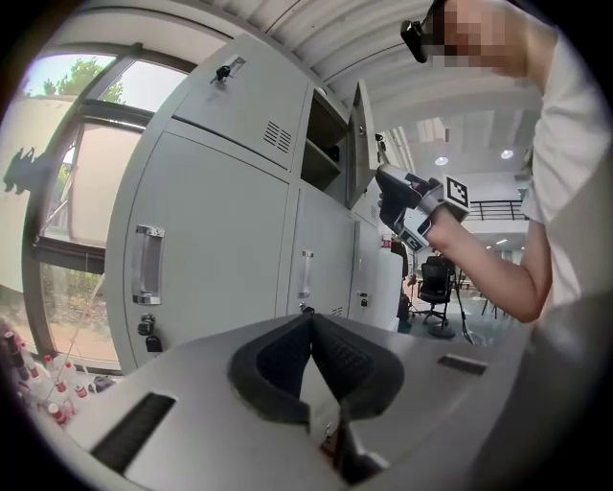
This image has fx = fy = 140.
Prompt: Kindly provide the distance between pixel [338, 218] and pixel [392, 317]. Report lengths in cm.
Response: 97.5 centimetres.

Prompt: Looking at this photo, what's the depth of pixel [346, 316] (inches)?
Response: 19.5 inches.

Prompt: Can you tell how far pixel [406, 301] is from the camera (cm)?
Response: 202.7 centimetres.

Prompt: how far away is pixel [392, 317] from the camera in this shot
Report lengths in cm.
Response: 94.5 centimetres.

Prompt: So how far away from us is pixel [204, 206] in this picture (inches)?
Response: 7.6 inches.

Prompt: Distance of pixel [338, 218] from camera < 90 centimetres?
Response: Yes.

